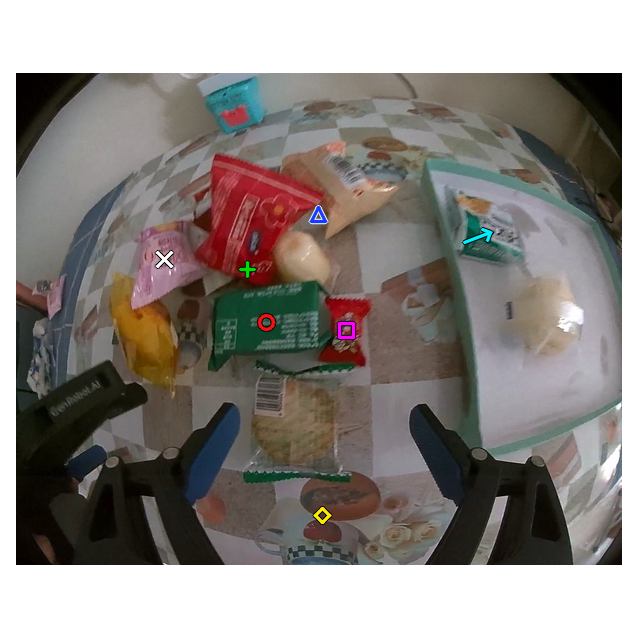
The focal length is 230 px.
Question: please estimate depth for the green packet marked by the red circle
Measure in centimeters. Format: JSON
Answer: {"answer_cm": 13.0}

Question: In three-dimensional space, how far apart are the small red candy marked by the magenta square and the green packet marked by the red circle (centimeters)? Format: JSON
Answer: {"answer_cm": 4.6}

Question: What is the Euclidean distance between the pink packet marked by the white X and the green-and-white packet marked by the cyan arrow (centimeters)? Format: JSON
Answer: {"answer_cm": 23.6}

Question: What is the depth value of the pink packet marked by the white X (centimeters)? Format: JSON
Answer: {"answer_cm": 13.7}

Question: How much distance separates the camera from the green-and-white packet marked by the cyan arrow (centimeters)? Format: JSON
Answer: {"answer_cm": 11.8}

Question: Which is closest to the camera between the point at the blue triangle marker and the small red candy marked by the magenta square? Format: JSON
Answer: {"answer": "small red candy marked by the magenta square"}

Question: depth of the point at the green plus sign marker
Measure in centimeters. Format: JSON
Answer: {"answer_cm": 12.6}

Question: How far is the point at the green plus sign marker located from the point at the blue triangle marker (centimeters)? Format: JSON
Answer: {"answer_cm": 8.8}

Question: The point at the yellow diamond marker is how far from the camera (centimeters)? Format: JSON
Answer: {"answer_cm": 12.4}

